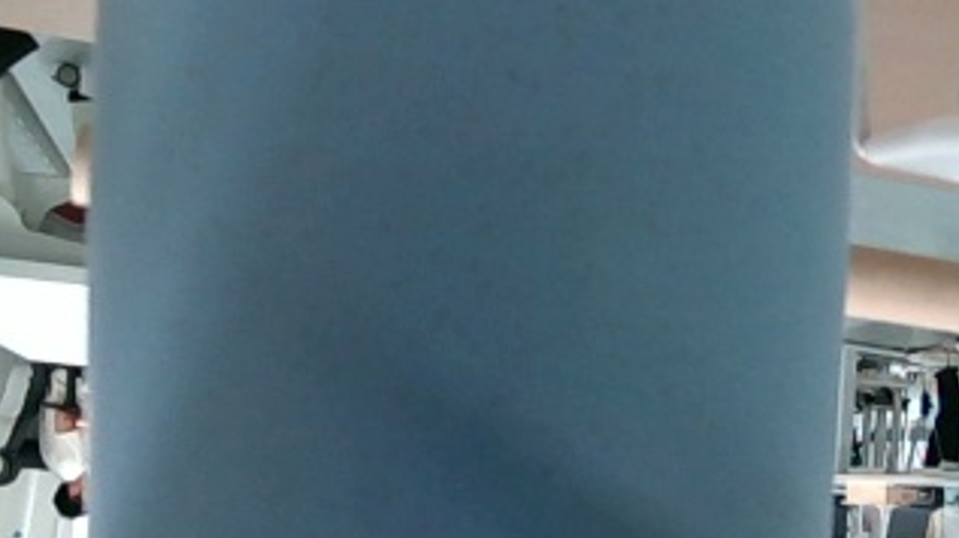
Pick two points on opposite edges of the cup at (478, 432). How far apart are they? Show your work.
True span ≈ 6.0 cm
Edge pixels: (92, 432), (833, 432)
Span in pixels = 833 - 92 = 741 px
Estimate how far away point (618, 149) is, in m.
0.082
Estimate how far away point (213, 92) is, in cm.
8.3
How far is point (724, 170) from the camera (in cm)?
8.6
